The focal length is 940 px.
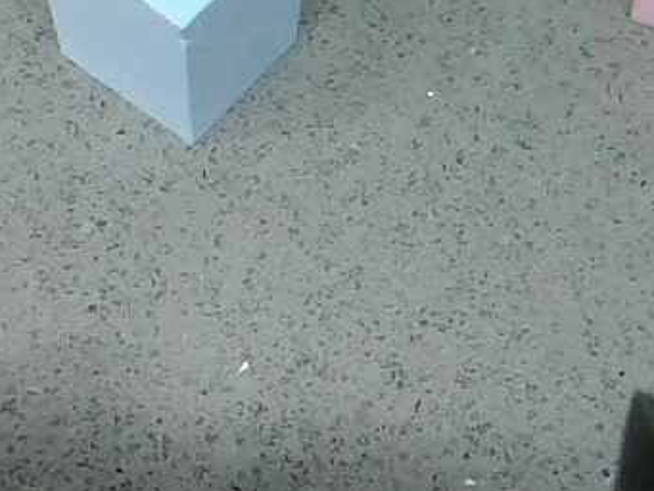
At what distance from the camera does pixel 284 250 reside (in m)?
0.302

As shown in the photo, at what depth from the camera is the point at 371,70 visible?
0.339 metres

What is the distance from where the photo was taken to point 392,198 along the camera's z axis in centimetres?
31.5

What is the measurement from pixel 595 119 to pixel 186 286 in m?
0.157

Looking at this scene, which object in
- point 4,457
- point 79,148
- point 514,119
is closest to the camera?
point 4,457

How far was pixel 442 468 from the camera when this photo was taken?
27.5 cm

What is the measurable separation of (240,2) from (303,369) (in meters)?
0.112

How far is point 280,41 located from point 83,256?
4.03 inches

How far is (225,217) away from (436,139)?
0.079 meters

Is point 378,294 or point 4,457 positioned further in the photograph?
point 378,294

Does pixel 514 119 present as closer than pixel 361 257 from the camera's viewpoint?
No

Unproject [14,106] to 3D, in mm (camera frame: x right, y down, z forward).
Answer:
(-106, -47, 317)

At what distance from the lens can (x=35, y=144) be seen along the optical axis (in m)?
0.310

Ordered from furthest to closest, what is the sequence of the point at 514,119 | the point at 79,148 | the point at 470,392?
the point at 514,119
the point at 79,148
the point at 470,392

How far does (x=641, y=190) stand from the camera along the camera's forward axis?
327 mm

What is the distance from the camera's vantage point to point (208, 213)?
0.306m

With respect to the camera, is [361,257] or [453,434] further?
[361,257]

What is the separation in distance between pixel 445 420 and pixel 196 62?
5.16 inches

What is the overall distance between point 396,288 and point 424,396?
0.036 meters

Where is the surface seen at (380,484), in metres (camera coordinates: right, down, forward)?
(0.015, 0.069, 0.271)

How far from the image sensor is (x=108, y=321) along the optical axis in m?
0.285

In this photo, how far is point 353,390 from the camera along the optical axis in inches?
11.15

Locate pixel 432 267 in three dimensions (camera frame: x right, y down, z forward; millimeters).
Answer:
(34, 7, 305)
